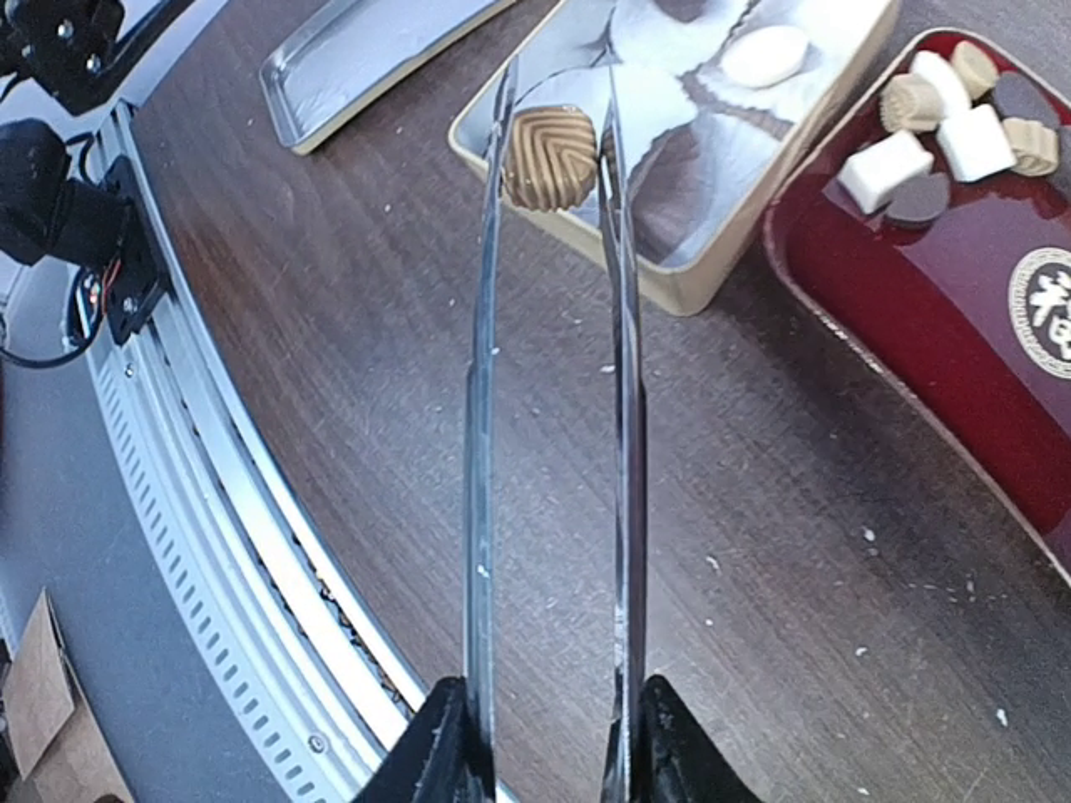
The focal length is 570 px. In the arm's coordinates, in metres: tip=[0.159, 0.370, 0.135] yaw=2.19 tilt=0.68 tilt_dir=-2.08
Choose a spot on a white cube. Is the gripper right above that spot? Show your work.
White cube: pixel (973, 138)
Going straight down, the gripper lands at: (656, 596)
Offset right in the image ~ 0.147 m
Offset up in the image ~ 0.167 m
Image right, in the arm's axes = (cos(yaw), sin(yaw)) = (cos(2.19), sin(2.19)) = (-0.580, 0.814)
Image up, in the arm's axes = (-sin(yaw), cos(yaw)) = (-0.814, -0.580)
Move = offset right * image right + offset up * image up = 0.147 * (-0.580, 0.814) + 0.167 * (-0.814, -0.580) = (-0.221, 0.023) m
Target = tip + move = (0.159, 0.370) + (-0.221, 0.023) = (-0.062, 0.393) m
Distance to move = sqrt((-0.221)**2 + 0.023**2) = 0.222 m
Lined up (within 0.02 m)? 0.222 >= 0.02, so no
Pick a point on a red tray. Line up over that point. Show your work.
Red tray: pixel (927, 301)
Going straight down, the gripper lands at: (656, 596)
Offset right in the image ~ 0.114 m
Offset up in the image ~ 0.105 m
Image right, in the arm's axes = (cos(yaw), sin(yaw)) = (cos(2.19), sin(2.19)) = (-0.580, 0.814)
Image up, in the arm's axes = (-sin(yaw), cos(yaw)) = (-0.814, -0.580)
Move = offset right * image right + offset up * image up = 0.114 * (-0.580, 0.814) + 0.105 * (-0.814, -0.580) = (-0.152, 0.032) m
Target = tip + move = (0.159, 0.370) + (-0.152, 0.032) = (0.007, 0.402) m
Distance to move = sqrt((-0.152)**2 + 0.032**2) = 0.155 m
Already lined up (within 0.02 m)? 0.155 >= 0.02, so no
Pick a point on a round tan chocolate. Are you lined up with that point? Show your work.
Round tan chocolate: pixel (553, 158)
Going straight down, the gripper lands at: (656, 596)
Offset right in the image ~ -0.005 m
Offset up in the image ~ 0.120 m
Image right, in the arm's axes = (cos(yaw), sin(yaw)) = (cos(2.19), sin(2.19)) = (-0.580, 0.814)
Image up, in the arm's axes = (-sin(yaw), cos(yaw)) = (-0.814, -0.580)
Move = offset right * image right + offset up * image up = -0.005 * (-0.580, 0.814) + 0.120 * (-0.814, -0.580) = (-0.095, -0.074) m
Target = tip + move = (0.159, 0.370) + (-0.095, -0.074) = (0.064, 0.296) m
Distance to move = sqrt((-0.095)**2 + (-0.074)**2) = 0.120 m
Lined up (within 0.02 m)? 0.120 >= 0.02, so no
